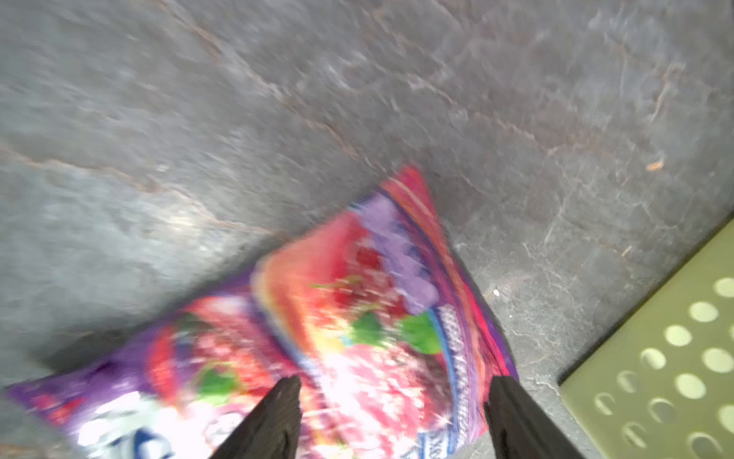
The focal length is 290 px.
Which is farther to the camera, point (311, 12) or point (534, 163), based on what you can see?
point (534, 163)

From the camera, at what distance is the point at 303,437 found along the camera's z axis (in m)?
0.111

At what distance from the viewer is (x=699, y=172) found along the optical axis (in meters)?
0.129

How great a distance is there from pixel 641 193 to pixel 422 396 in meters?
0.133

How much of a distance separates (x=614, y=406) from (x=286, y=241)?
0.163 m

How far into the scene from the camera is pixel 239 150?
0.105 meters

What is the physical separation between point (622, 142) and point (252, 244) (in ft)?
0.527

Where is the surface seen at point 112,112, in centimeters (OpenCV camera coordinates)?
(-7.9, -3.4, 9.8)

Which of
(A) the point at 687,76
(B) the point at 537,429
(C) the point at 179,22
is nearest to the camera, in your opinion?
(B) the point at 537,429

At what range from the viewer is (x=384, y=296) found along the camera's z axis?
106mm

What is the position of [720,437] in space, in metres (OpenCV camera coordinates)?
(0.129, 0.071, 0.096)

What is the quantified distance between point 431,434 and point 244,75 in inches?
5.70

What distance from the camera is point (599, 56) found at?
4.26 inches

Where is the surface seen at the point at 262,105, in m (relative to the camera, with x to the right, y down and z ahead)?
(-0.035, -0.039, 0.102)

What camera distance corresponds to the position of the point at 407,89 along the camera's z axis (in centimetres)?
10.5

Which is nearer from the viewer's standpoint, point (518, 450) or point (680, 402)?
point (518, 450)

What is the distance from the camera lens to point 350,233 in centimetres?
10.7

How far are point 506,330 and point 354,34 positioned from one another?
139 millimetres

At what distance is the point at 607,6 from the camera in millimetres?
103

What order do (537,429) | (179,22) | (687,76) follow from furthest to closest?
(687,76) > (179,22) > (537,429)

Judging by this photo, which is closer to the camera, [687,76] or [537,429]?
[537,429]

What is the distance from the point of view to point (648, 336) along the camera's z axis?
13.2 cm

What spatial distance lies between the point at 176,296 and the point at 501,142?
139 millimetres
